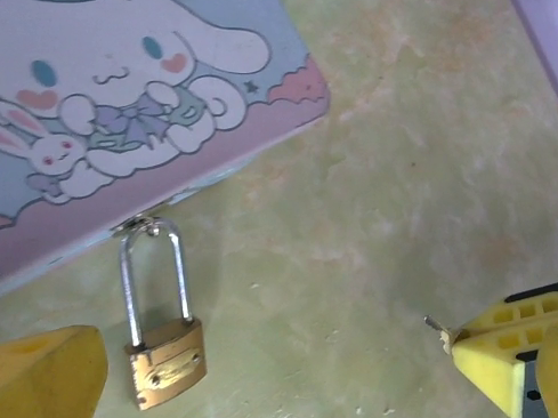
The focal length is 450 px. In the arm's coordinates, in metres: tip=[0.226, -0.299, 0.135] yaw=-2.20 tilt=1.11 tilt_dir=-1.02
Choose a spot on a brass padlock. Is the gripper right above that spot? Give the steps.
Brass padlock: pixel (167, 353)
Where the gripper would land: (157, 354)
Gap right in the picture: about 0.004 m
Gap up in the picture: about 0.001 m
Picture right, in the arm's axes = (cos(yaw), sin(yaw)) = (cos(-2.20), sin(-2.20)) = (-0.589, -0.808)
Picture up, in the arm's axes = (-sin(yaw), cos(yaw)) = (0.808, -0.589)
Move = gap right * picture right + gap up * picture up = 0.004 * (-0.589, -0.808) + 0.001 * (0.808, -0.589) = (-0.002, -0.004) m
Goal = tip + move = (0.226, -0.299) + (-0.002, -0.004) = (0.224, -0.303) m
Distance to move = sqrt((-0.002)^2 + (-0.004)^2) = 0.004 m
Lined up (within 0.02 m)? 0.004 < 0.02, so yes
